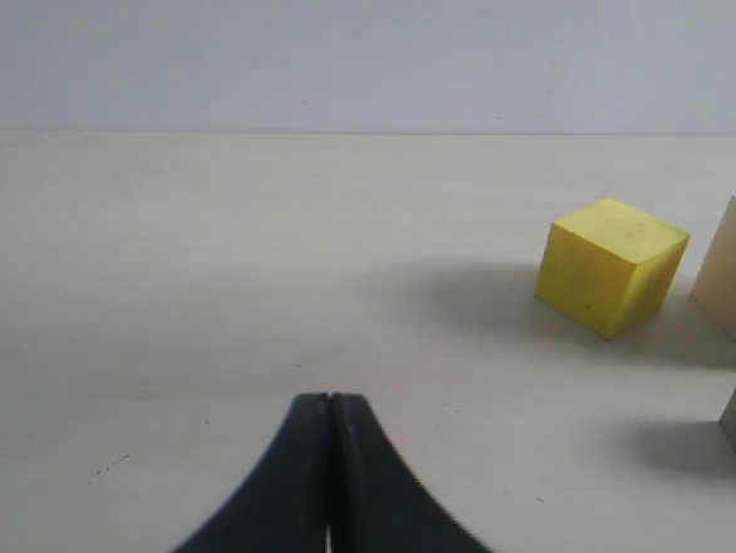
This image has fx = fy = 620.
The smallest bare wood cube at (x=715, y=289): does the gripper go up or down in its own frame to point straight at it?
down
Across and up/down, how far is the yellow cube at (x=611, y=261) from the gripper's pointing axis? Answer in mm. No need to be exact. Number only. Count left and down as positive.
[-167, 53]
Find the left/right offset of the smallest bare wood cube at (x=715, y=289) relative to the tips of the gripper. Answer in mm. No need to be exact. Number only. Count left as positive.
-256
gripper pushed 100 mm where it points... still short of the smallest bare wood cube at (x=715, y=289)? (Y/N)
Y.
